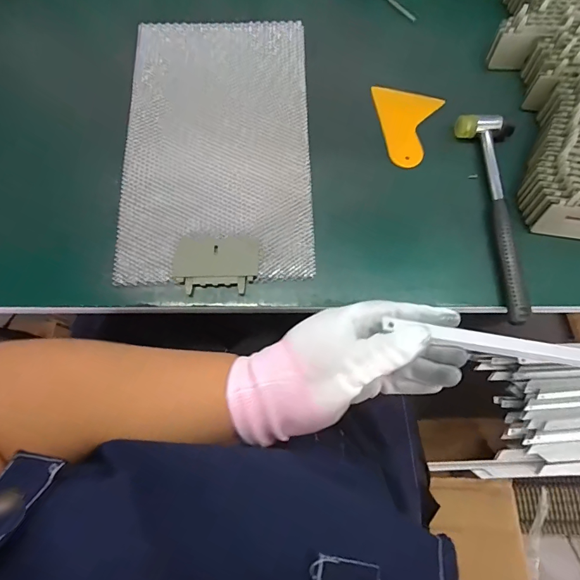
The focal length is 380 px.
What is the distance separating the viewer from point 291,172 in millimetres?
425

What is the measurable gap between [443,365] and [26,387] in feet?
0.90

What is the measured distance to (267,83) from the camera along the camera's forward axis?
46.5 cm

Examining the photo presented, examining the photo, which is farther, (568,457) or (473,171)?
(568,457)

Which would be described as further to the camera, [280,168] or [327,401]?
[280,168]

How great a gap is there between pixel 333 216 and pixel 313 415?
235mm

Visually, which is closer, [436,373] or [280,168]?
[436,373]

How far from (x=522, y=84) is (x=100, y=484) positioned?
22.70 inches

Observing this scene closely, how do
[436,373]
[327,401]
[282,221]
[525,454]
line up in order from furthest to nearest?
[525,454] > [282,221] > [436,373] > [327,401]

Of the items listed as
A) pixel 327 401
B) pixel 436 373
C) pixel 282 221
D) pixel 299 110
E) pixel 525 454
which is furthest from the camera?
pixel 525 454

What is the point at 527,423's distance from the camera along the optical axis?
1.619 feet

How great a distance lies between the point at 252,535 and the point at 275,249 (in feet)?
0.86

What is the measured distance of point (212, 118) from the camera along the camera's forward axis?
45.1cm

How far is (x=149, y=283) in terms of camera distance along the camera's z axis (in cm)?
38.9

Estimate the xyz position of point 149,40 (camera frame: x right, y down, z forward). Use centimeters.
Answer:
(-17.5, -31.2, 47.9)

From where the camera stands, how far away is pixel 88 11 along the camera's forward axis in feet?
1.83

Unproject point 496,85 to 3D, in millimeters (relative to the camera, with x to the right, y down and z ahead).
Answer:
(248, -246, 462)

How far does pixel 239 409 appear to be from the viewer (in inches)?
9.43

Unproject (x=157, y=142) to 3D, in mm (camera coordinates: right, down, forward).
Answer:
(-150, -168, 435)

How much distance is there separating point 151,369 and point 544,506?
622mm

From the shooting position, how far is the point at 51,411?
25.0 centimetres

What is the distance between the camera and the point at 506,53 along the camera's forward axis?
44.9 cm

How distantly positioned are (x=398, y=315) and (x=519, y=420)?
1.209ft
